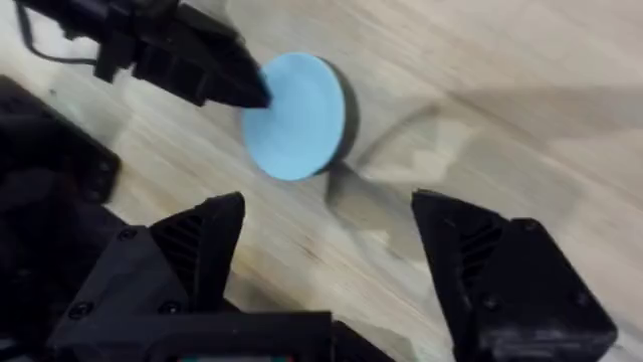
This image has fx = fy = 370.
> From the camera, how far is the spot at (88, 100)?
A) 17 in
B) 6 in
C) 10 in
A) 17 in
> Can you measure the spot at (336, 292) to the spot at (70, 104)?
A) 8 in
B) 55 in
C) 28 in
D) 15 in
D) 15 in
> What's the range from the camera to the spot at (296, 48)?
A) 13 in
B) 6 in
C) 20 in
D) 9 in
A) 13 in
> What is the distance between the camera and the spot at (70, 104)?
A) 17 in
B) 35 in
A) 17 in
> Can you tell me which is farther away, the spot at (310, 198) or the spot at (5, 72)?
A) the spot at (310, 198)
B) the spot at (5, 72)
B) the spot at (5, 72)
